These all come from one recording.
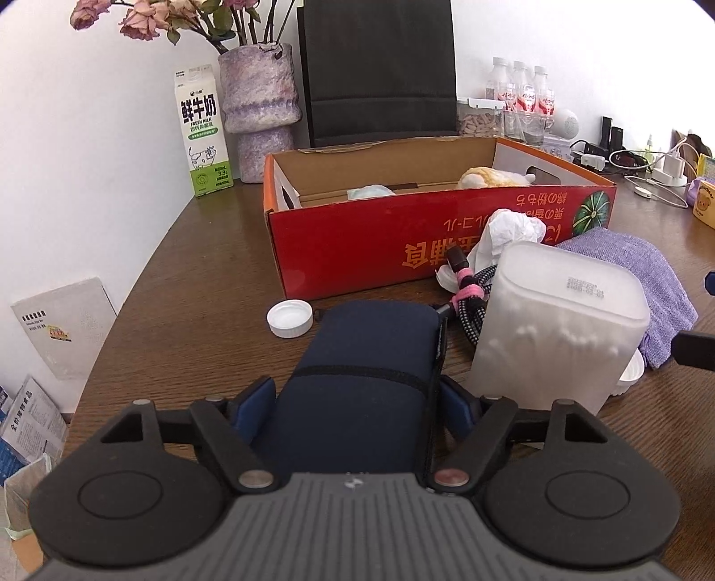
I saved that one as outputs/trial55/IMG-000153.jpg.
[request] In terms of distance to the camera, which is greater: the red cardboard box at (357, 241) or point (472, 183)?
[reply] point (472, 183)
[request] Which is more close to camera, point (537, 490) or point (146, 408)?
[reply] point (537, 490)
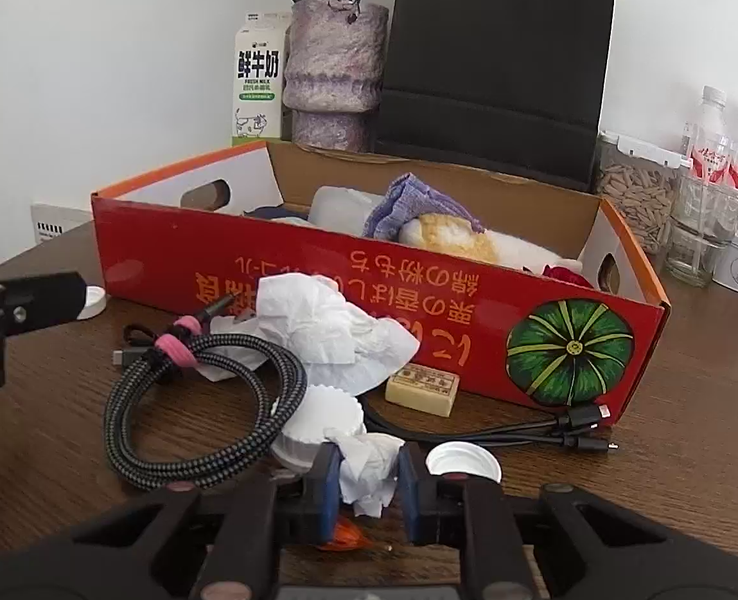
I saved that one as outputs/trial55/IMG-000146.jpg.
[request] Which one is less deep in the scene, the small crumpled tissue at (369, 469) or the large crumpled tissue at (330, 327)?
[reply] the small crumpled tissue
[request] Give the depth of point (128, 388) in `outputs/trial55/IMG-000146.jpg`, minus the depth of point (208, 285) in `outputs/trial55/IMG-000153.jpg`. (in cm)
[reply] -8.5 cm
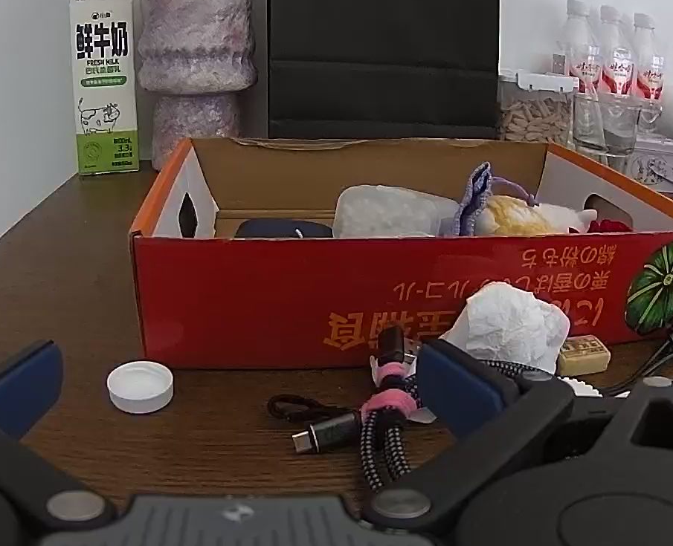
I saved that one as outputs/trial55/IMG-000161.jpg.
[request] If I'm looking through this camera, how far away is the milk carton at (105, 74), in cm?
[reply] about 54.3 cm
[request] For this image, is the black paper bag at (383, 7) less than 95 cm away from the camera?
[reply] yes
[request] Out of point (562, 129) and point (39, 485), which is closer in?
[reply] point (39, 485)
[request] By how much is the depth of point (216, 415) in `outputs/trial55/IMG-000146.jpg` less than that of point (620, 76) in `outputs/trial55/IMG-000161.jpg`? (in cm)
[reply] 45.2 cm
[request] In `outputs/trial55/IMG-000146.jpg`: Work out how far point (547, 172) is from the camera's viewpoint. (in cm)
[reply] about 50.1 cm
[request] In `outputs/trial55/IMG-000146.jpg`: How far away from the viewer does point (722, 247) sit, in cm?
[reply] about 40.5 cm
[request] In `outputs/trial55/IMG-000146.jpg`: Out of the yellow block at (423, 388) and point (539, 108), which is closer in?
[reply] the yellow block at (423, 388)
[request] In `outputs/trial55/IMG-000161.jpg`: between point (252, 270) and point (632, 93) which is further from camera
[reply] point (632, 93)
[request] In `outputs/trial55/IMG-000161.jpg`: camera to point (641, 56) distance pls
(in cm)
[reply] about 65.8 cm
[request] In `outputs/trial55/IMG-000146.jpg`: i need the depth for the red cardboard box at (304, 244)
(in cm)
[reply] about 22.3 cm
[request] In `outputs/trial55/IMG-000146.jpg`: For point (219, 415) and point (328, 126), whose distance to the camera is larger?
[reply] point (328, 126)
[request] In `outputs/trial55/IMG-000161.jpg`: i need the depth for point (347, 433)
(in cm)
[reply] about 21.9 cm
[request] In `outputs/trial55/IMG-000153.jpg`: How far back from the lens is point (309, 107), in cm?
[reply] about 48.0 cm
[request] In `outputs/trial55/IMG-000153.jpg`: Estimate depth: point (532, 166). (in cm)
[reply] about 36.5 cm
